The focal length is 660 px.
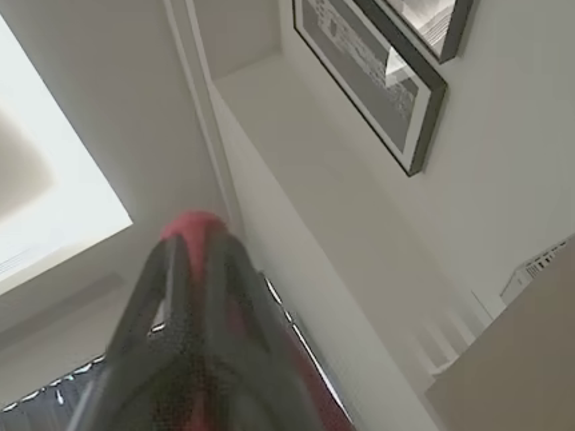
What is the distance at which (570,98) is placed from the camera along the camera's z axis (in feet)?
3.757

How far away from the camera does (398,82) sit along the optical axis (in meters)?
1.626

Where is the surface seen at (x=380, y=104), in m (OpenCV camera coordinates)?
(0.241, -0.293, 1.785)

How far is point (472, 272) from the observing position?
1.871 metres

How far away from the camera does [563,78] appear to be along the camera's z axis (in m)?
1.140

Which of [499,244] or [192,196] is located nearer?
[499,244]

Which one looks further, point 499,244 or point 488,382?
point 499,244

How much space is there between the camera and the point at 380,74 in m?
1.687

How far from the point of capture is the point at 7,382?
3.876 meters

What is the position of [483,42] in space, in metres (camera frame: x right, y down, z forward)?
(0.362, -0.325, 1.286)

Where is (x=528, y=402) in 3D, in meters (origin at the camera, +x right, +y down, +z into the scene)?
(0.402, 0.315, 1.177)

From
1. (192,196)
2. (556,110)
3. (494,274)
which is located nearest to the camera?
(556,110)

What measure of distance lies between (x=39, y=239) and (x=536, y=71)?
9.082ft

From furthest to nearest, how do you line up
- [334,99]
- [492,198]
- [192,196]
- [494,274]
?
1. [192,196]
2. [334,99]
3. [494,274]
4. [492,198]

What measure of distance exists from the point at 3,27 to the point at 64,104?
443mm

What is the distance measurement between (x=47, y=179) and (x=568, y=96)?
2.406m

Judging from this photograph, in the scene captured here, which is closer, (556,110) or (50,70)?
(556,110)

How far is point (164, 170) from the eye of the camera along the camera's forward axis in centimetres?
318.3

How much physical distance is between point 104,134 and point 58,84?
39.6cm

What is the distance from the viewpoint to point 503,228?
158.7cm

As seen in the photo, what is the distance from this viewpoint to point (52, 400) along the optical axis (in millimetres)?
3850

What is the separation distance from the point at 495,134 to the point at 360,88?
1.695 feet

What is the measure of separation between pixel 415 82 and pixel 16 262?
8.182ft
